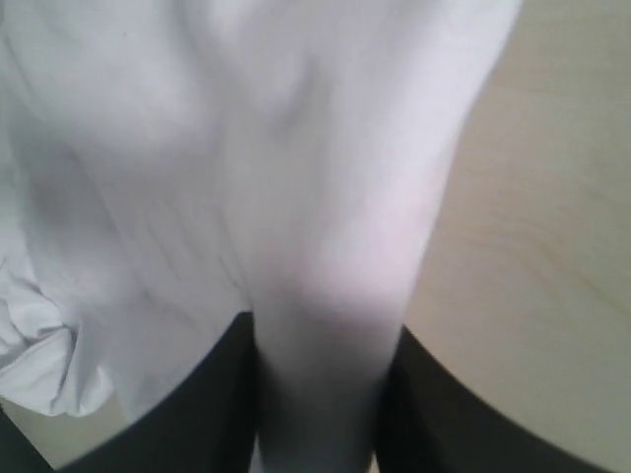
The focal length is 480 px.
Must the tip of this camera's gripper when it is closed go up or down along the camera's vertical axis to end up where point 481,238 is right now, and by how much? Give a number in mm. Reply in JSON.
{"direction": "up", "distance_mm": 27}

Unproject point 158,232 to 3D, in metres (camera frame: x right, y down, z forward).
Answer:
(-0.071, 0.007, 0.223)

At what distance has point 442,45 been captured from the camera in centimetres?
12.8

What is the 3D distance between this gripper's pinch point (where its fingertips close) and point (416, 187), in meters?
0.055

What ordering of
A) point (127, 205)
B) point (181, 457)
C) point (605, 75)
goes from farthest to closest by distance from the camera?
point (127, 205)
point (605, 75)
point (181, 457)

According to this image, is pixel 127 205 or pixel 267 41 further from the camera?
pixel 127 205

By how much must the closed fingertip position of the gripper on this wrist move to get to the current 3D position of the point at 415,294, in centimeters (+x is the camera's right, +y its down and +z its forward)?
(3.0, -0.9, 3.3)

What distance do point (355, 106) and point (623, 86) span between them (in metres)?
0.068

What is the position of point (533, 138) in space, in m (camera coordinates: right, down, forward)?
(0.055, -0.020, 0.123)

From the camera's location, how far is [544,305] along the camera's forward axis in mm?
130

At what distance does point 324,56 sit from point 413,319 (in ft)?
0.286

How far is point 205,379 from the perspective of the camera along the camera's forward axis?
0.277 feet

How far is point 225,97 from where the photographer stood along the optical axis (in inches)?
7.08

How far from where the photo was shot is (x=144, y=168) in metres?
0.218

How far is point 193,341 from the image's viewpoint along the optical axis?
0.738 ft

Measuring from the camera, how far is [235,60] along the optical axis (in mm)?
171

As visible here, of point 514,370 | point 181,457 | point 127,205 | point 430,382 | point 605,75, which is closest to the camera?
point 181,457

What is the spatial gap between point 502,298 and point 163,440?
10.2 cm

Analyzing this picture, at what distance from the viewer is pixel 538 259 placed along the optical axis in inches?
5.05

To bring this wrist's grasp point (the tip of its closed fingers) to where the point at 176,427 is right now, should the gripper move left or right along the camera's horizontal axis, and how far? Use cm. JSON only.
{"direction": "left", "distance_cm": 2.1}

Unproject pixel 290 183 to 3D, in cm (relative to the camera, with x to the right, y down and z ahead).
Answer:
(-0.8, -1.1, 16.9)

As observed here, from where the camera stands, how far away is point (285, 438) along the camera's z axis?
0.345 feet

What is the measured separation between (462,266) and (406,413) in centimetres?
7.2

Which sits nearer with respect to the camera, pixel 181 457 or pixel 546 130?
pixel 181 457

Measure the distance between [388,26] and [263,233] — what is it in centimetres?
8.5

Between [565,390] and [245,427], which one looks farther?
[565,390]

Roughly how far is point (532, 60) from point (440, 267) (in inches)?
2.42
